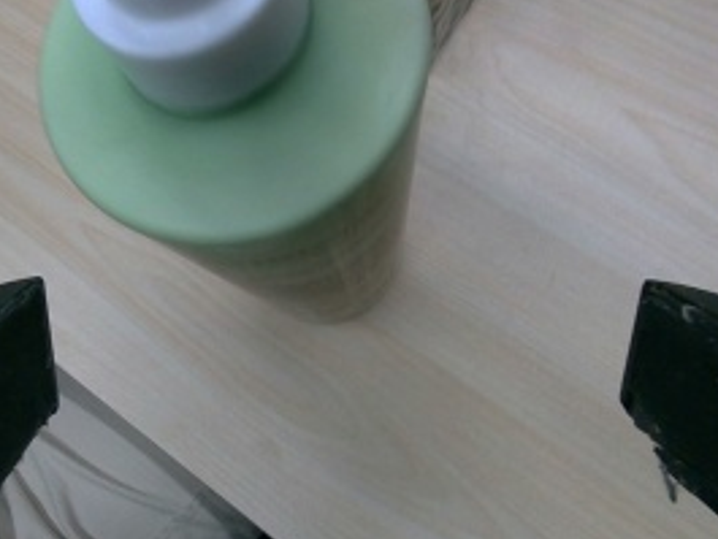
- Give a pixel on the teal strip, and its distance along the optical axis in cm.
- I can't spot any teal strip.
